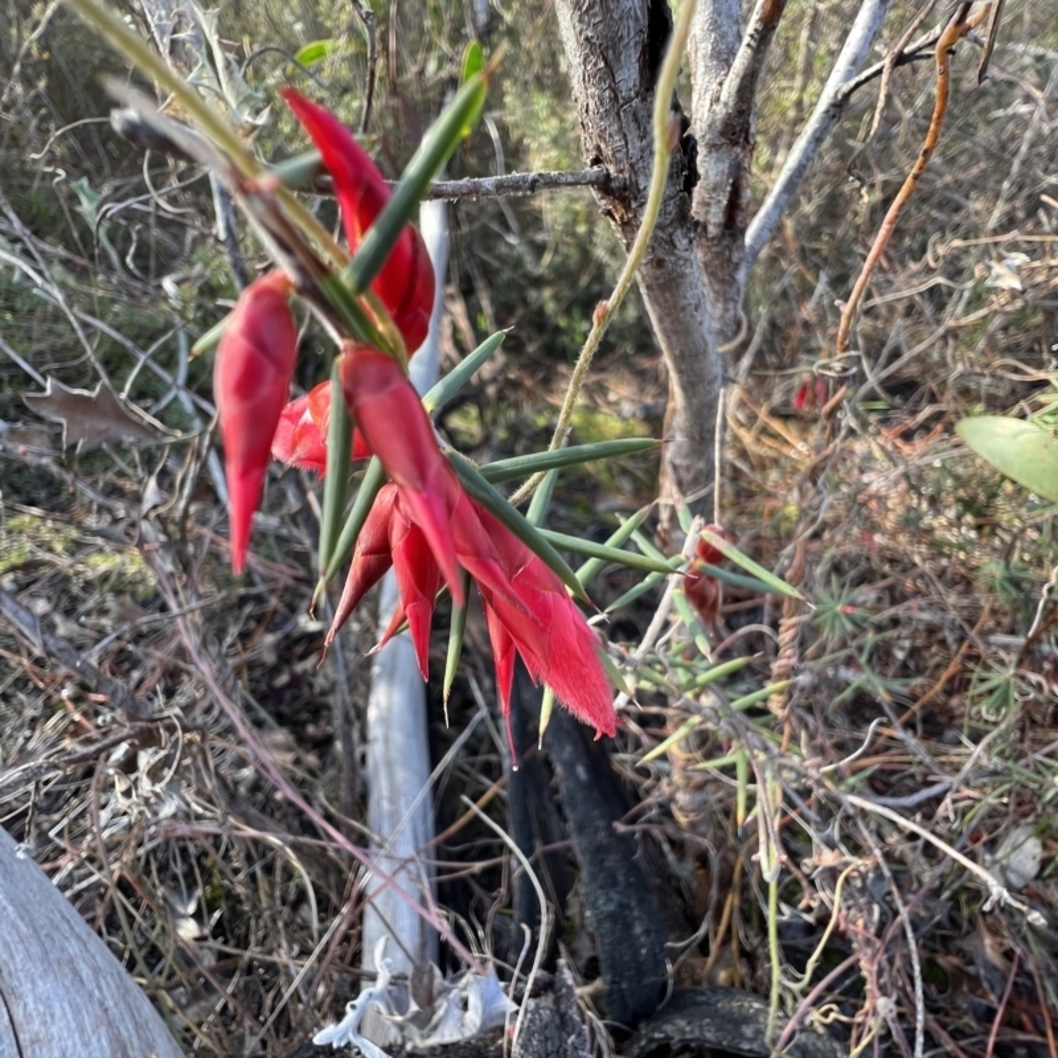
estimated 3D distance, the green pointed leaf @ <417, 181> to the red tubular flower @ <253, 397> ... 2.1 cm.
estimated 3D distance, the surface at <417, 577> to the surface at <258, 340> ... 3.1 cm.
estimated 3D distance, the surface at <259, 366> to the surface at <352, 337> ... 0.9 cm.
depth of the surface at <352, 337> ... 8.2 cm.
farther of the surface at <417, 577> and the surface at <259, 366> ... The surface at <417, 577>.
the red tubular flower @ <253, 397> camera distance ... 7.7 cm.
